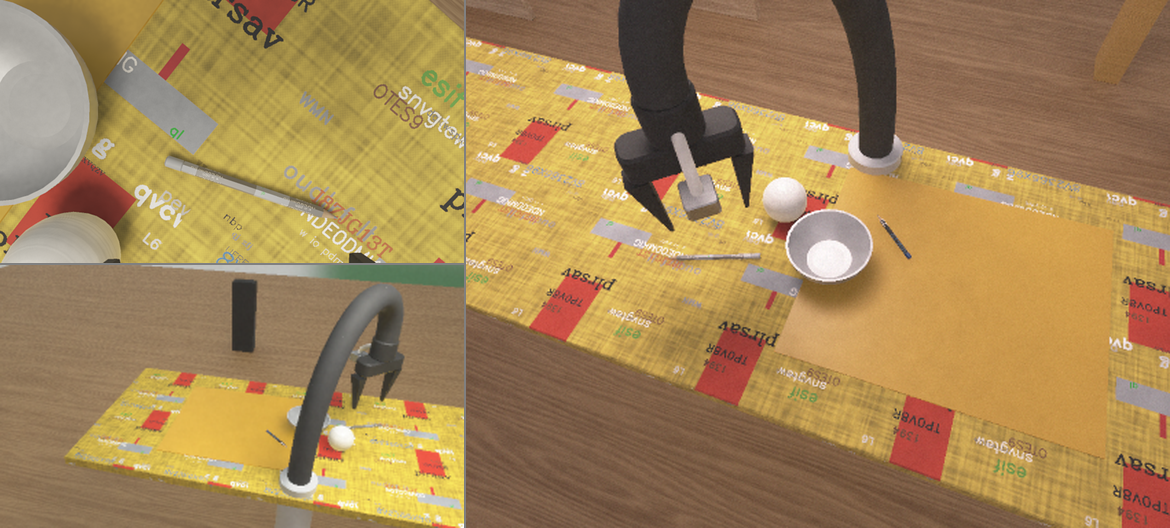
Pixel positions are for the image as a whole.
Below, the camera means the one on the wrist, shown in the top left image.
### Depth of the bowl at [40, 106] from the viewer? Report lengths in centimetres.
18.5 cm

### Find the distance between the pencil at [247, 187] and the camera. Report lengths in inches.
7.3 in

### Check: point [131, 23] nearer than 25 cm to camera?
yes

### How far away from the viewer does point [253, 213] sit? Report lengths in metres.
0.195 m

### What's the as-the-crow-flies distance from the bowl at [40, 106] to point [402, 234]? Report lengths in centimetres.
28.7 cm

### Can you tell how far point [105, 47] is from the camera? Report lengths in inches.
7.3 in

